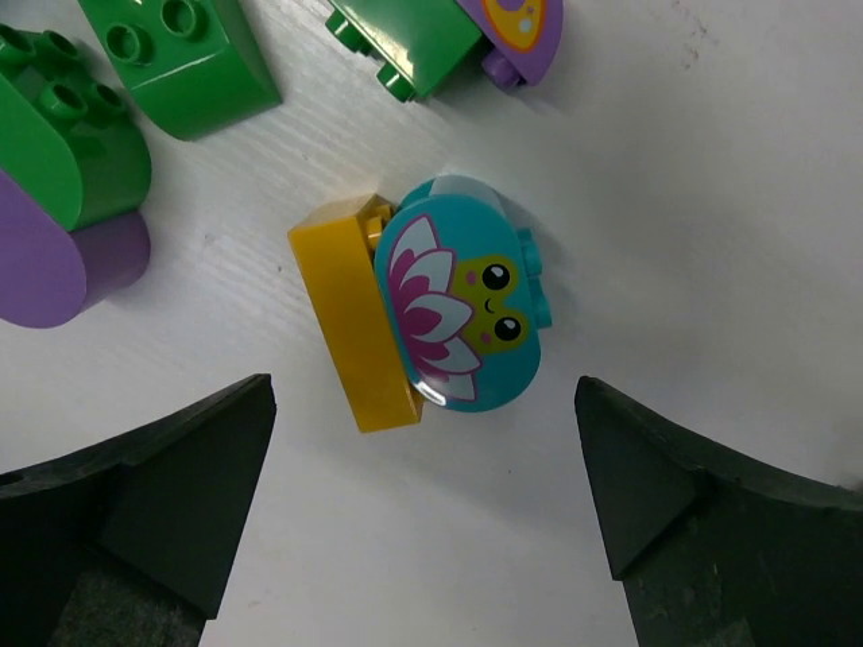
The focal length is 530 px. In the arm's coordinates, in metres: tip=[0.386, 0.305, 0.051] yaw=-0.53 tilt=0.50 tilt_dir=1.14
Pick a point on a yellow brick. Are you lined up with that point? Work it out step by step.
Yellow brick: at (349, 332)
Spot straight below the gripper: (422, 386)
Gap right in the image ≈ -0.019 m
Gap up in the image ≈ 0.017 m
Image right, in the arm's axes = (cos(yaw), sin(yaw)) = (cos(-0.53), sin(-0.53)) = (0.863, -0.506)
Image up, in the arm's axes = (-sin(yaw), cos(yaw)) = (0.506, 0.863)
Move = gap right × image right + gap up × image up = -0.019 × (0.863, -0.506) + 0.017 × (0.506, 0.863) = (-0.008, 0.024) m
Goal = tip + move = (0.386, 0.305) + (-0.008, 0.024) = (0.378, 0.329) m
Distance to move = √((-0.008)² + 0.024²) = 0.025 m
Lined up (within 0.02 m)? 0.025 ≥ 0.02, so no
